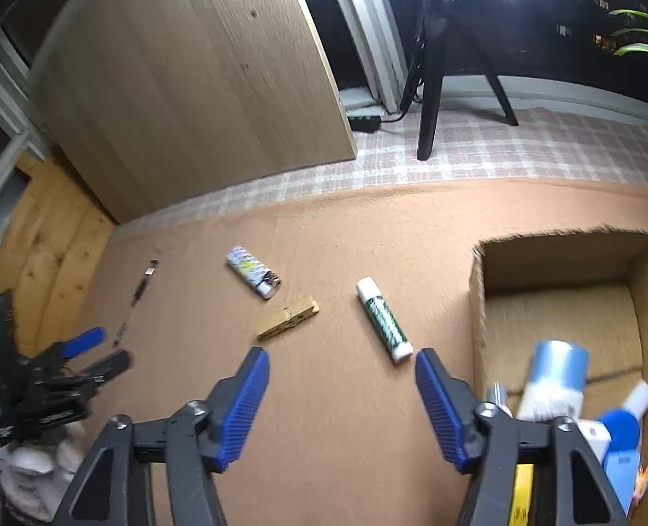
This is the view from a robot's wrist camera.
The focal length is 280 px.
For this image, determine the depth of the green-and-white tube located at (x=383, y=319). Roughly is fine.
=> 20 centimeters.
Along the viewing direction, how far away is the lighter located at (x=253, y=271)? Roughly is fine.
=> 28 centimeters.
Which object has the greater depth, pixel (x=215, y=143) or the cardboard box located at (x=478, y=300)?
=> Pixel (x=215, y=143).
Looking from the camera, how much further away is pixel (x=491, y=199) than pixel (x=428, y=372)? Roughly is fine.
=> 14 centimeters.
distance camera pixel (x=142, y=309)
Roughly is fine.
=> 35 centimeters.
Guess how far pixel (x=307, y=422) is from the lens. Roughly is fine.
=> 20 centimeters.
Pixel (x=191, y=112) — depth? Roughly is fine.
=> 31 centimeters.
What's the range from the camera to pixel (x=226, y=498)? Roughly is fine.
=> 18 centimeters.
